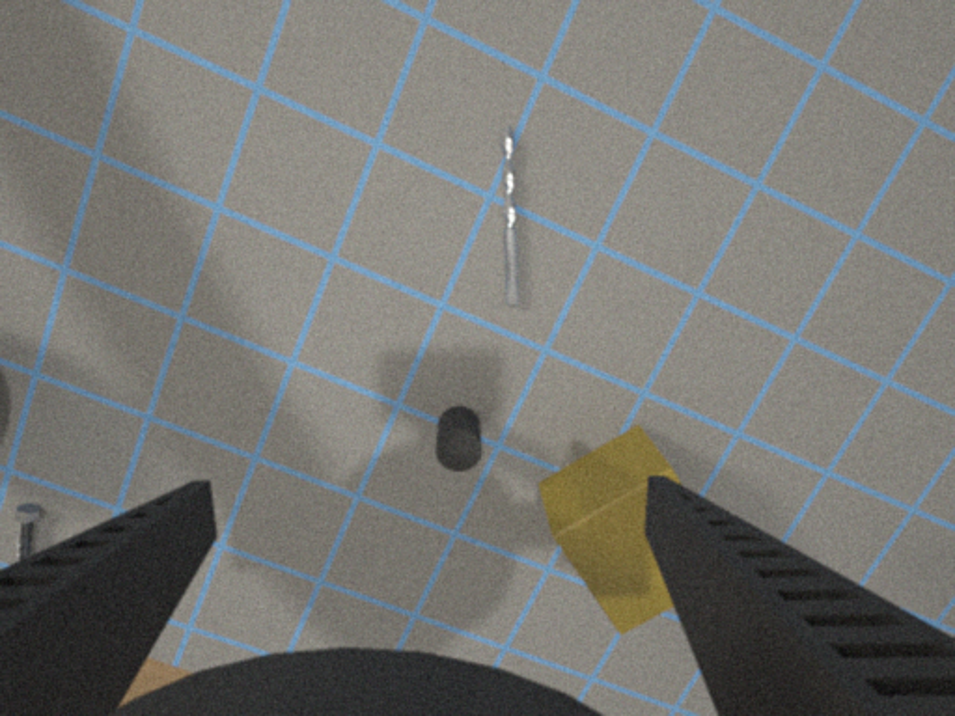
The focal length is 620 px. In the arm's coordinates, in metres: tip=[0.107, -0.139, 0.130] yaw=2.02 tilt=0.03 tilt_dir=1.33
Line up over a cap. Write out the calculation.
Cap: pixel (459, 439)
Where the gripper would land: (441, 384)
Gap right in the image ≈ 0.007 m
Gap up in the image ≈ -0.012 m
Image right, in the arm's axes = (cos(yaw), sin(yaw)) = (cos(2.02), sin(2.02)) = (-0.434, 0.901)
Image up, in the arm's axes = (-sin(yaw), cos(yaw)) = (-0.901, -0.434)
Move = gap right × image right + gap up × image up = 0.007 × (-0.434, 0.901) + (-0.012) × (-0.901, -0.434) = (0.008, 0.012) m
Target = tip + move = (0.107, -0.139) + (0.008, 0.012) = (0.115, -0.127) m
Distance to move = √(0.008² + 0.012²) = 0.014 m
Lined up already (within 0.02 m)? 0.014 < 0.02, so yes
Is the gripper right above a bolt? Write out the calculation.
Bolt: pixel (25, 528)
Where the gripper would land: (441, 384)
Gap right in the image ≈ -0.168 m
Gap up in the image ≈ -0.056 m
Image right, in the arm's axes = (cos(yaw), sin(yaw)) = (cos(2.02), sin(2.02)) = (-0.434, 0.901)
Image up, in the arm's axes = (-sin(yaw), cos(yaw)) = (-0.901, -0.434)
Move = gap right × image right + gap up × image up = -0.168 × (-0.434, 0.901) + (-0.056) × (-0.901, -0.434) = (0.123, -0.127) m
Target = tip + move = (0.107, -0.139) + (0.123, -0.127) = (0.230, -0.266) m
Distance to move = √(0.123² + (-0.127)²) = 0.177 m
Lined up (within 0.02 m)? 0.177 ≥ 0.02, so no
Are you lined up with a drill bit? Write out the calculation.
Drill bit: pixel (510, 220)
Where the gripper would land: (441, 384)
Gap right in the image ≈ 0.026 m
Gap up in the image ≈ 0.063 m
Image right, in the arm's axes = (cos(yaw), sin(yaw)) = (cos(2.02), sin(2.02)) = (-0.434, 0.901)
Image up, in the arm's axes = (-sin(yaw), cos(yaw)) = (-0.901, -0.434)
Move = gap right × image right + gap up × image up = 0.026 × (-0.434, 0.901) + 0.063 × (-0.901, -0.434) = (-0.068, -0.004) m
Target = tip + move = (0.107, -0.139) + (-0.068, -0.004) = (0.039, -0.143) m
Distance to move = √((-0.068)² + (-0.004)²) = 0.068 m
Lined up (within 0.02 m)? 0.068 ≥ 0.02, so no
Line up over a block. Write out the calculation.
Block: pixel (610, 526)
Where the gripper would land: (441, 384)
Gap right in the image ≈ 0.059 m
Gap up in the image ≈ -0.039 m
Image right, in the arm's axes = (cos(yaw), sin(yaw)) = (cos(2.02), sin(2.02)) = (-0.434, 0.901)
Image up, in the arm's axes = (-sin(yaw), cos(yaw)) = (-0.901, -0.434)
Move = gap right × image right + gap up × image up = 0.059 × (-0.434, 0.901) + (-0.039) × (-0.901, -0.434) = (0.010, 0.070) m
Target = tip + move = (0.107, -0.139) + (0.010, 0.070) = (0.117, -0.069) m
Distance to move = √(0.010² + 0.070²) = 0.071 m
Lined up already (within 0.02 m)? 0.071 ≥ 0.02, so no
